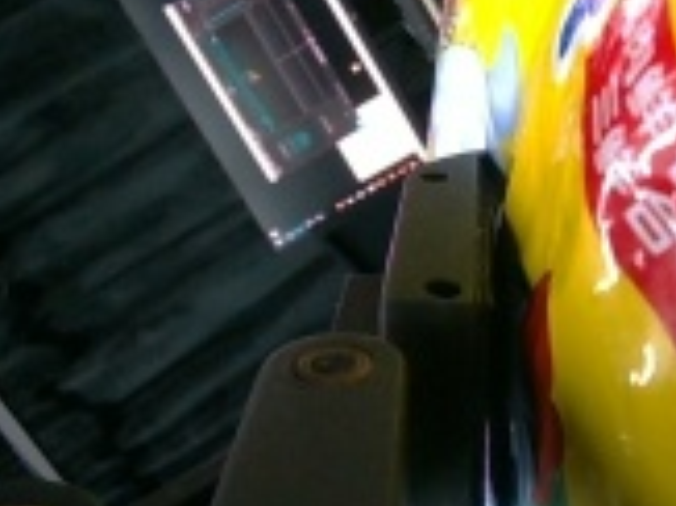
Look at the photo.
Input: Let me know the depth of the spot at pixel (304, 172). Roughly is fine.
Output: 184 centimeters
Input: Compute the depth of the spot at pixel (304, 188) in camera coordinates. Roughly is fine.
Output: 185 centimeters
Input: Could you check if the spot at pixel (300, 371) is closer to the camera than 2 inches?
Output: No
